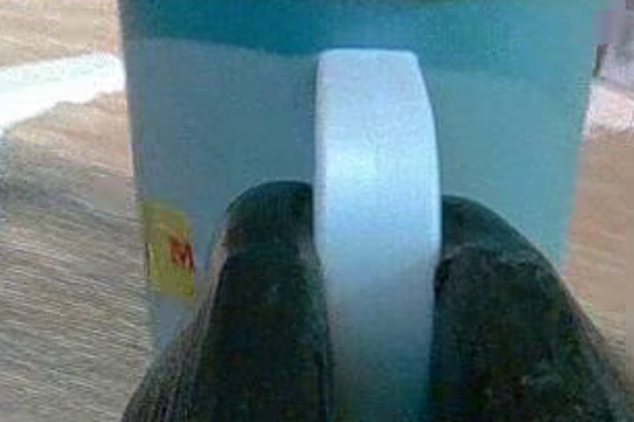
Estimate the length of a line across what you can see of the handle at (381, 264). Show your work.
True span ≈ 1.1 cm
Endpoints: (323, 264), (435, 264)
Span in pixels = 435 - 323 = 112 px
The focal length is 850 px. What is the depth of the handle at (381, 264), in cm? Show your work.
Distance from the camera = focal length * true span / span in pixels = 850 * 1.1 / 112 = 8.3 cm
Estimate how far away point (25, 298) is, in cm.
26.5
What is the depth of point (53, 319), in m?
0.263
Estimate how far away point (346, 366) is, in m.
0.079
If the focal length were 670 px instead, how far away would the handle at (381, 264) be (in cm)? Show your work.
Distance from the camera = focal length * true span / span in pixels = 670 * 1.1 / 112 = 6.6 cm
